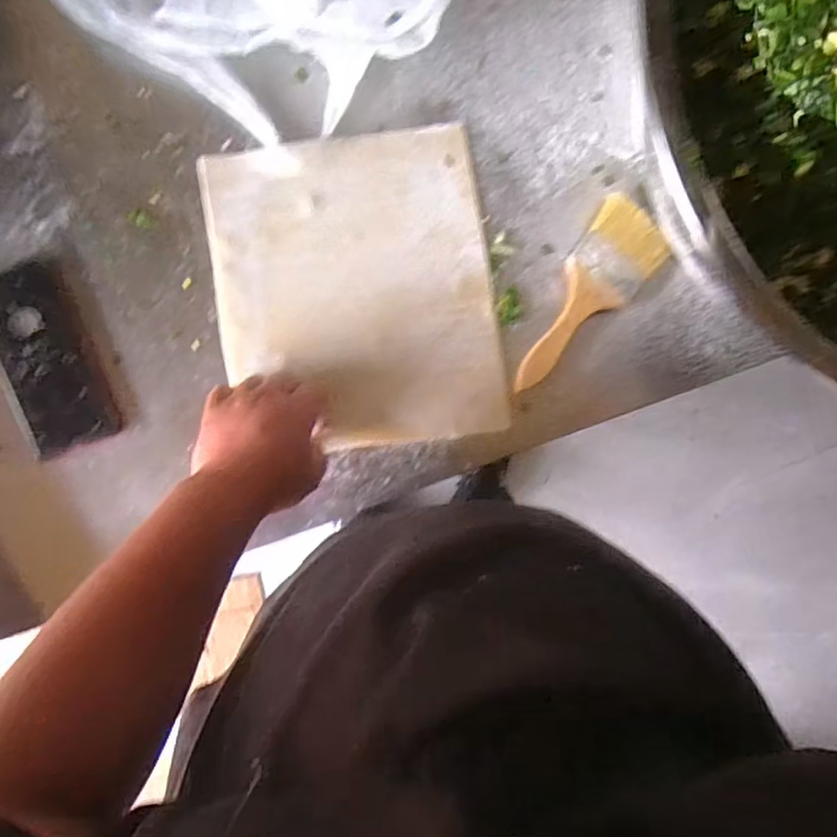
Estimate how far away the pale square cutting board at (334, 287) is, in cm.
52.1
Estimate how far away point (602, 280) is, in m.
0.525
